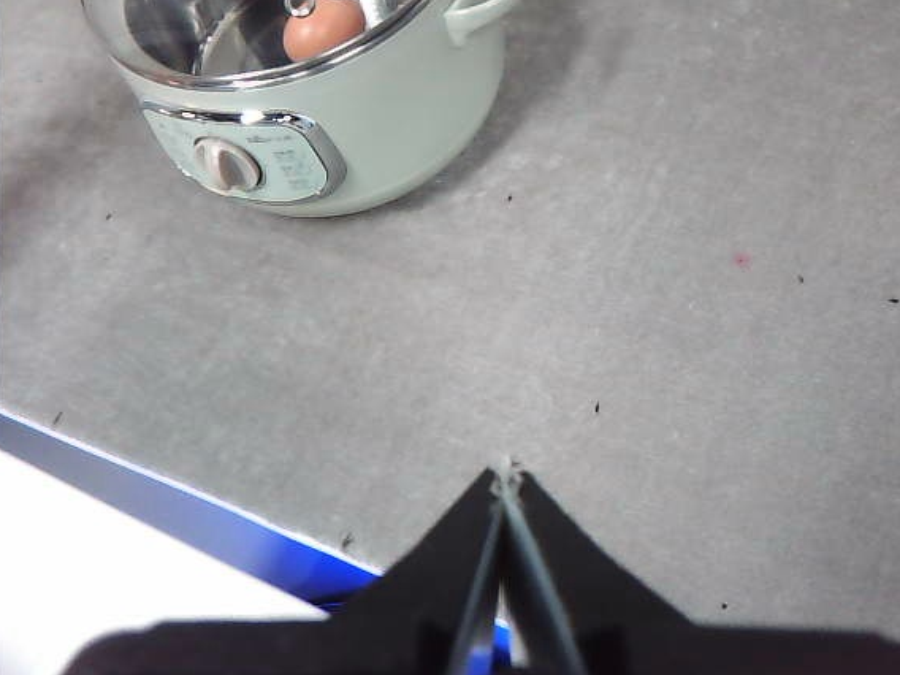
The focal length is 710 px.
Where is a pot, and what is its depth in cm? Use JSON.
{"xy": [311, 119], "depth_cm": 39.8}
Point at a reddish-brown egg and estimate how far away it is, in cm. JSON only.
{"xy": [322, 29], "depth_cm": 46.6}
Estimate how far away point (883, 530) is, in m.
0.367
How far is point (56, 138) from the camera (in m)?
0.565
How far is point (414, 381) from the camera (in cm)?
43.9
